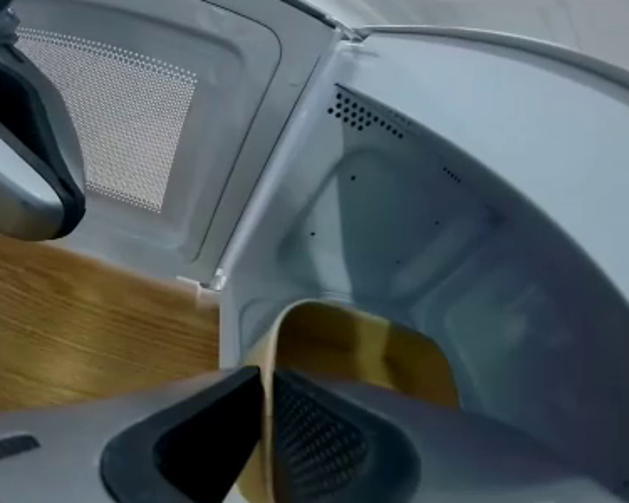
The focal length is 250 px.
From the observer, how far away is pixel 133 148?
0.142 metres

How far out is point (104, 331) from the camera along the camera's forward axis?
6.28 inches

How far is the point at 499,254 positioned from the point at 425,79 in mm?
264

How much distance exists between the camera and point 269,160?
16.2 centimetres

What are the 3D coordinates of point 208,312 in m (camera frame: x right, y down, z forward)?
(-0.103, 0.062, 0.231)

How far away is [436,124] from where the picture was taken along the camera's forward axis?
0.238 ft

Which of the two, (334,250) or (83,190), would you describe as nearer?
(83,190)

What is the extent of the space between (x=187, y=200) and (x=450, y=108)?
0.574ft

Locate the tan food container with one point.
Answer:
(379,356)

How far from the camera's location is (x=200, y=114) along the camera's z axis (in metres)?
0.136

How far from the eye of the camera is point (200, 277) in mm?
225

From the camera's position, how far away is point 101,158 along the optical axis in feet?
0.458

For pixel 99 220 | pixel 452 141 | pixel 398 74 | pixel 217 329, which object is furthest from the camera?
pixel 217 329

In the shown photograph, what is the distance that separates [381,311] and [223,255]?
0.203 meters

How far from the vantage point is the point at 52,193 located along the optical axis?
56mm

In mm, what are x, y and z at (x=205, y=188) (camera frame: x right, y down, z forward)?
(-79, -46, 169)

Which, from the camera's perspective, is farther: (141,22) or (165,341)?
(165,341)

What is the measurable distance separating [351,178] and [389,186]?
3.6cm
